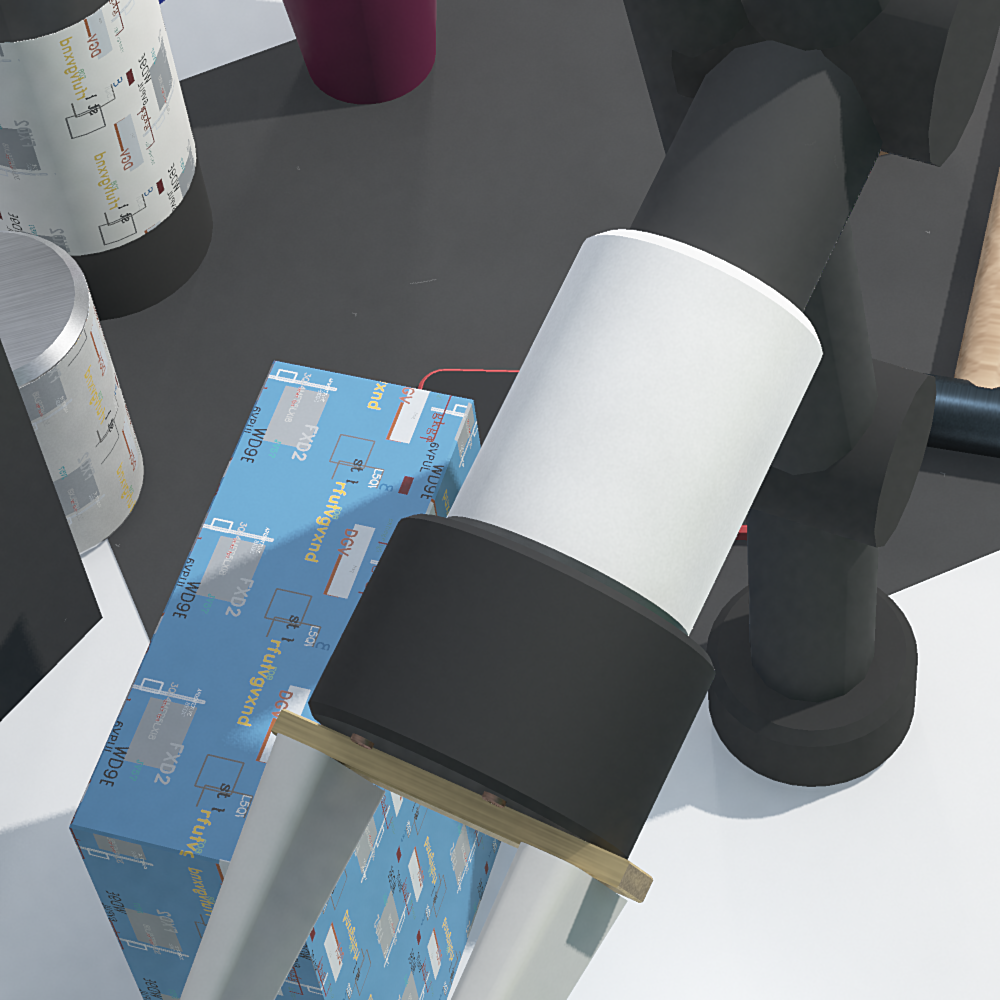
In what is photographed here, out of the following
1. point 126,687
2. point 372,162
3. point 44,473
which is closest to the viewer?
point 44,473

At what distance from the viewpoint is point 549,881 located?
1.842 ft

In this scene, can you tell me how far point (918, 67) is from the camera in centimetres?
59.7

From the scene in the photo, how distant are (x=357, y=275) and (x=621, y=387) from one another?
1.796 feet

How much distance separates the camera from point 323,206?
44.97 inches

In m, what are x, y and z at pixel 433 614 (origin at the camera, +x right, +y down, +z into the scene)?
(-0.013, 0.023, 0.570)

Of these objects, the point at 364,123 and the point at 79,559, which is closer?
the point at 79,559

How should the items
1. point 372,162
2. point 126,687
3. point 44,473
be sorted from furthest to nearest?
1. point 372,162
2. point 126,687
3. point 44,473

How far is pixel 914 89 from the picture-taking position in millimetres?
599

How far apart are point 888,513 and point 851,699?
11.6cm

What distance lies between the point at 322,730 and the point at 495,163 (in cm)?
57.3

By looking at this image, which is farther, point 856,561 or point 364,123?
point 364,123

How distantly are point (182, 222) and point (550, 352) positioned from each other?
0.53 metres

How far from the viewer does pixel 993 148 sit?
1.13 meters

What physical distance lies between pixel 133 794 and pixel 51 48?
1.138ft

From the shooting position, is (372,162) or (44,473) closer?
(44,473)

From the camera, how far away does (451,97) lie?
117.1cm

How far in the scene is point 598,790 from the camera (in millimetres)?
568

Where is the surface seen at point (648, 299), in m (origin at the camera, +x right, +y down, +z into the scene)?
(0.031, -0.041, 0.587)

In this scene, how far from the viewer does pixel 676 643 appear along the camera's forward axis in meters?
0.57

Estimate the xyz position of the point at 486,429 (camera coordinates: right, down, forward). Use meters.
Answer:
(-0.005, -0.026, 1.061)

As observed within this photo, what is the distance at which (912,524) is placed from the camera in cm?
103.0

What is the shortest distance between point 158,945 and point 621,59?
0.51 m
